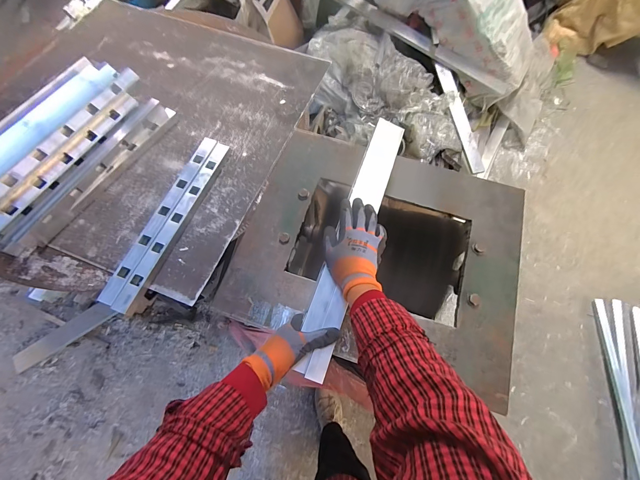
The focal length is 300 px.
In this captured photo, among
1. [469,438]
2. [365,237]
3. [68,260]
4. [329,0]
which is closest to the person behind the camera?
[469,438]

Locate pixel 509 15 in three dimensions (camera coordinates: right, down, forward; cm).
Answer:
(89.1, -105.8, 140.4)

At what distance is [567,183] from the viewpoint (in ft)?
5.09

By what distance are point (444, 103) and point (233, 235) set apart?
3.987ft

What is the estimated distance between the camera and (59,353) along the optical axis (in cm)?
122.1

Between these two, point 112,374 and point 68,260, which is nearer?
point 68,260

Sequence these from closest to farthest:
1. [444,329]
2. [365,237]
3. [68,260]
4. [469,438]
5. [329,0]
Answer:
[469,438], [365,237], [444,329], [68,260], [329,0]

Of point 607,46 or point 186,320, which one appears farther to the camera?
point 607,46

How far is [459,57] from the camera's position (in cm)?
148.2

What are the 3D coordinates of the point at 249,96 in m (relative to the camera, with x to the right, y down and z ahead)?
(-0.239, -0.489, 1.015)

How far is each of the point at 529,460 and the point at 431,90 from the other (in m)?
1.57

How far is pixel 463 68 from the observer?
1.51 metres

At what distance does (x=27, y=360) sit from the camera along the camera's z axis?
121.3 centimetres

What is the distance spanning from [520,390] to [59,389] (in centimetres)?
182.2

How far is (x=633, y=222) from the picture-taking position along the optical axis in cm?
145.7

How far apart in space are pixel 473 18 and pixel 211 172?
52.25 inches

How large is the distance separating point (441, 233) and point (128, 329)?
129.8cm

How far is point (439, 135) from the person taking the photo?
1.31 meters

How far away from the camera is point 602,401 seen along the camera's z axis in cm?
117.2

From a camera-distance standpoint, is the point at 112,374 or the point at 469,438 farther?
the point at 112,374

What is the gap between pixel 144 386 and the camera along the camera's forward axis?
1.20m

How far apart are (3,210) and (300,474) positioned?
4.048 feet

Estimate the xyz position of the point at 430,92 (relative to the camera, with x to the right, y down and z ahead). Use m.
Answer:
(0.522, -0.698, 1.414)
